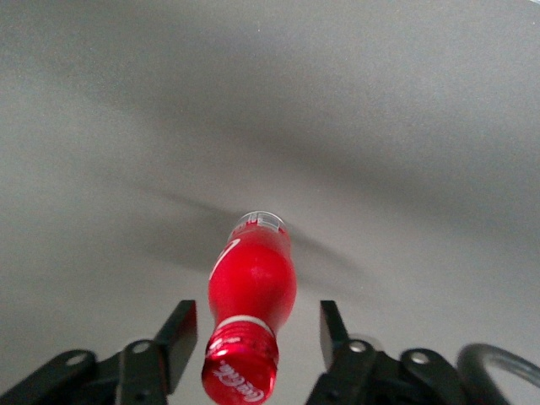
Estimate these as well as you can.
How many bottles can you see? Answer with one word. One
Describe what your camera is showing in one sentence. A red bottle with a red cap bearing white lettering lies on a plain grey surface between the two black fingers of your gripper.
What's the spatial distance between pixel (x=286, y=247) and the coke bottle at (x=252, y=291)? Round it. about 8 cm
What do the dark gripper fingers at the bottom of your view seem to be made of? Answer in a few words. Black plastic or metal, with metal screws
